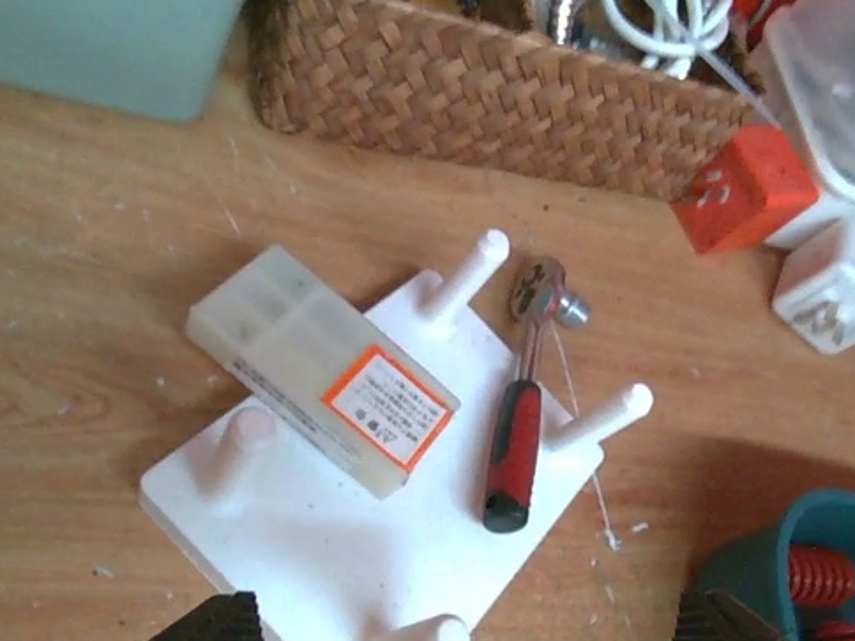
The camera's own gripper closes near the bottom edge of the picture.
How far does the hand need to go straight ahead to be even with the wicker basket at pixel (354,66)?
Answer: 25.6 centimetres
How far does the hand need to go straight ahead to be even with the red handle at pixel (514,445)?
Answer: 16.6 centimetres
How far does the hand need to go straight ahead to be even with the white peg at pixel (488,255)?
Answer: 18.4 centimetres
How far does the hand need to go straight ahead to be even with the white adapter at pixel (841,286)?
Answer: 33.2 centimetres
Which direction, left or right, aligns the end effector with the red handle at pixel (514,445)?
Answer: right
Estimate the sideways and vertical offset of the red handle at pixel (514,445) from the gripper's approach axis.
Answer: right 1.8 centimetres, down 7.0 centimetres
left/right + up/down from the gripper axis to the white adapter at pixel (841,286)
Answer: right 22.7 centimetres, down 5.6 centimetres
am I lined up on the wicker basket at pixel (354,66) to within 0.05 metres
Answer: no
